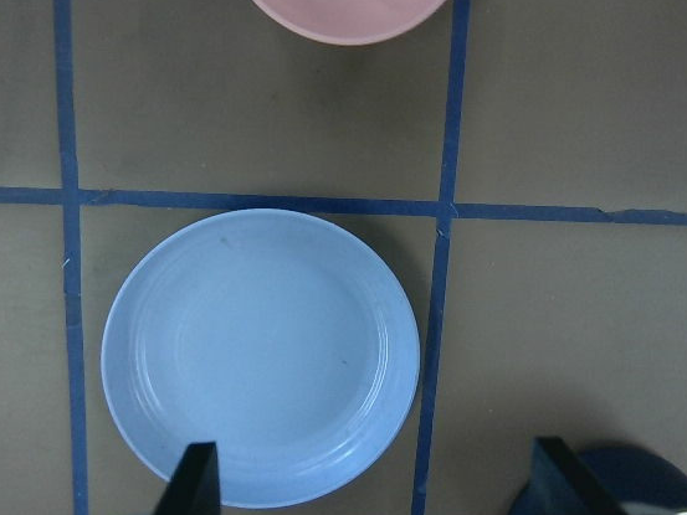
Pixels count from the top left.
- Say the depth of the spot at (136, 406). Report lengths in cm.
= 37.5
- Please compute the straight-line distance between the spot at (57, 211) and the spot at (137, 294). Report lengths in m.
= 0.072
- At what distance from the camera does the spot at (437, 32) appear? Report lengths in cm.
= 35.9
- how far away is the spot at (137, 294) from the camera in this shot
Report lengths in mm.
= 360
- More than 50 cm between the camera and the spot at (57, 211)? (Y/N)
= N
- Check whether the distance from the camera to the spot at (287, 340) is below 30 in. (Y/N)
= Y
